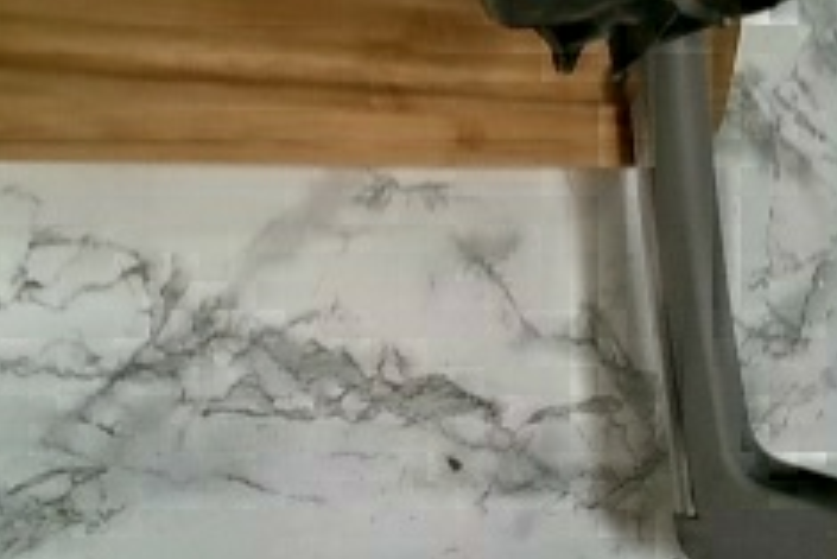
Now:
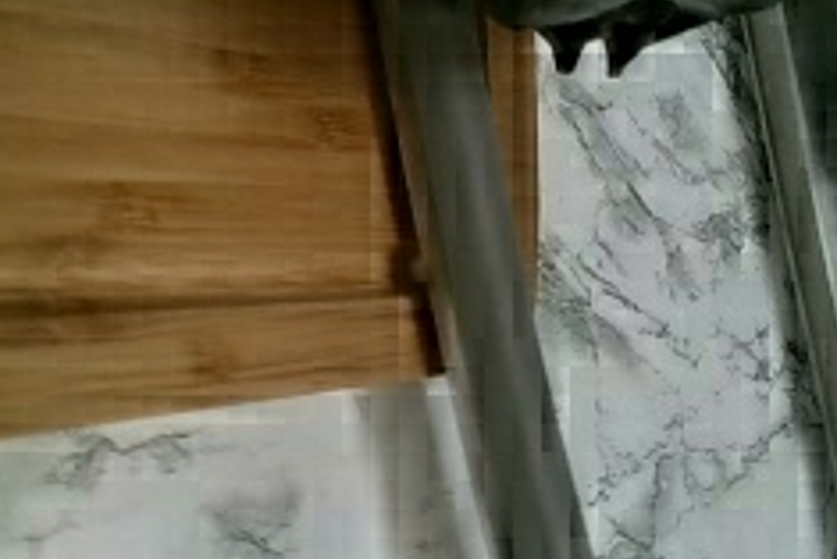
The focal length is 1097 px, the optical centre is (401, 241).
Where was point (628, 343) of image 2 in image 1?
[809, 166]
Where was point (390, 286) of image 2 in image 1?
[601, 97]
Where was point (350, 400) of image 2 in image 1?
[563, 178]
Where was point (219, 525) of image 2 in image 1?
[461, 249]
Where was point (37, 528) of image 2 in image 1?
[347, 229]
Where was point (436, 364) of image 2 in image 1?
[629, 158]
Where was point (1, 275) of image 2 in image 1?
[343, 64]
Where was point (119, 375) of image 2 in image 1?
[408, 137]
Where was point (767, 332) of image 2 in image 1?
out of view
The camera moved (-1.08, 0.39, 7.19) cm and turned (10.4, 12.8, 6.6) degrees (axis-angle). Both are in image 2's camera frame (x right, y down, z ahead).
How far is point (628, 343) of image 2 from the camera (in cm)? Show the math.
Same point in image 1: (809, 166)
Lens distortion: small
With the camera's turn undone = (809, 166) rotated by (-10.4, -12.8, -6.6) degrees = (548, 334)
Shift in x = 548 − 628 = -80 px
Pixels from centre = 548 − 401 = 147 px
Depth = (focal length × move right − pixels from centre × move ahead) ÷ shift = (1097 × (-1.08) − 147 × 7.19) ÷ (-80) = (-1184.76 − 1056.93) ÷ (-80) = -2241.69 ÷ (-80) = 28.0 cm
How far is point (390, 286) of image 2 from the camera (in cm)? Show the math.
Same point in image 1: (601, 97)
Lens distortion: small
With the camera's turn undone = (601, 97) rotated by (-10.4, -12.8, -6.6) degrees = (347, 290)
Shift in x = 347 − 390 = -43 px
Pixels from centre = 347 − 401 = -54 px
Depth = (focal length × move right − pixels from centre × move ahead) ÷ shift = (1097 × (-1.08) − (-54) × 7.19) ÷ (-43) = (-1184.76 − (-388.26)) ÷ (-43) = -796.5 ÷ (-43) = 18.5 cm
